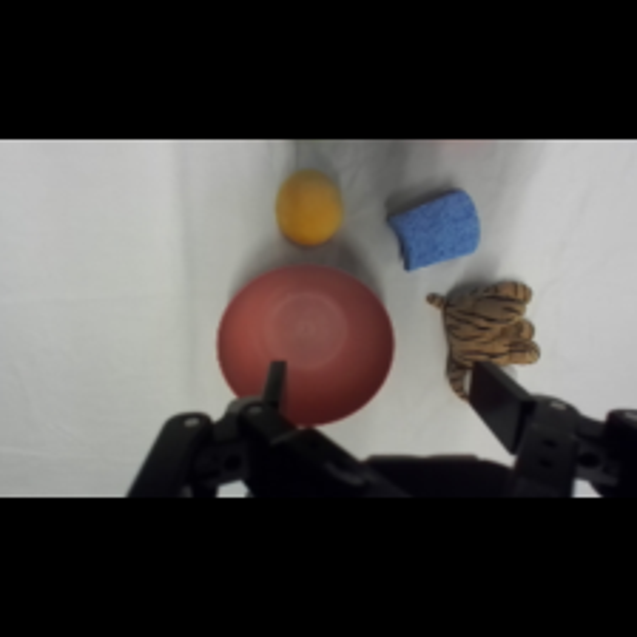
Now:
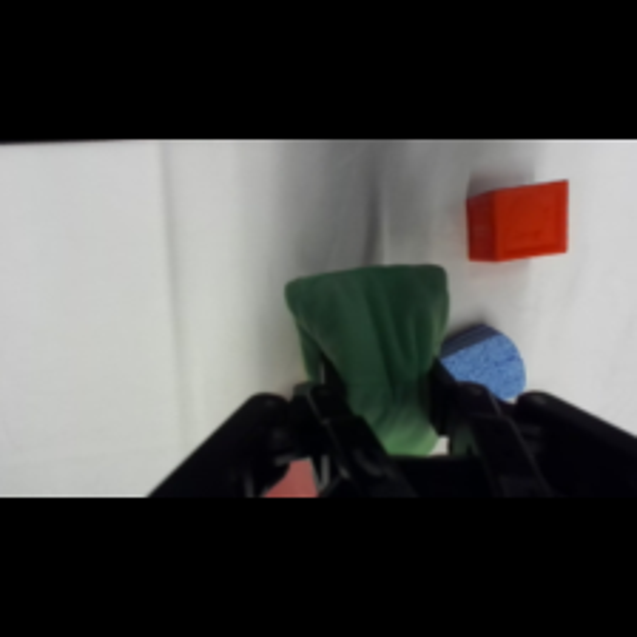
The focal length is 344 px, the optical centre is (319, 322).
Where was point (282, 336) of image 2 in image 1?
[260, 191]
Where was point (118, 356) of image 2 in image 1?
[100, 200]
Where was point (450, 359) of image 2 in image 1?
[413, 213]
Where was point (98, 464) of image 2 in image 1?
[84, 308]
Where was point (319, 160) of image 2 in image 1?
out of view
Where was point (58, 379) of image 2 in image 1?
[42, 220]
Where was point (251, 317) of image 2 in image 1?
[230, 168]
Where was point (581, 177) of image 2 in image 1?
out of view
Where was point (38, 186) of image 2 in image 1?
out of view
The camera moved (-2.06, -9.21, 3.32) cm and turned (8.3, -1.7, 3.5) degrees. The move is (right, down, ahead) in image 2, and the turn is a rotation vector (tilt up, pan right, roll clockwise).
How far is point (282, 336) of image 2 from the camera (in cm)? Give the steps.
Same point in image 1: (260, 191)
Lens distortion: small
Without the rotation = (260, 191) rotated by (-8.3, 1.7, -3.5) degrees = (267, 249)
Parallax in y = 249 − 336 = -87 px
Pixels from centre = 249 − 322 = -73 px
Depth = (focal length × move down − pixels from centre × move ahead) ÷ parallax = (344 × (-9.21) − (-73) × 3.32) ÷ (-87) = (-3168.24 − (-242.36)) ÷ (-87) = -2925.88 ÷ (-87) = 33.6 cm
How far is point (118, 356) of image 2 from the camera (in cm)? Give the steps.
Same point in image 1: (100, 200)
Lens distortion: small
Without the rotation = (100, 200) rotated by (-8.3, 1.7, -3.5) degrees = (116, 268)
Parallax in y = 268 − 356 = -88 px
Pixels from centre = 268 − 322 = -54 px
Depth = (focal length × move down − pixels from centre × move ahead) ÷ parallax = (344 × (-9.21) − (-54) × 3.32) ÷ (-88) = (-3168.24 − (-179.28)) ÷ (-88) = -2988.96 ÷ (-88) = 34.0 cm
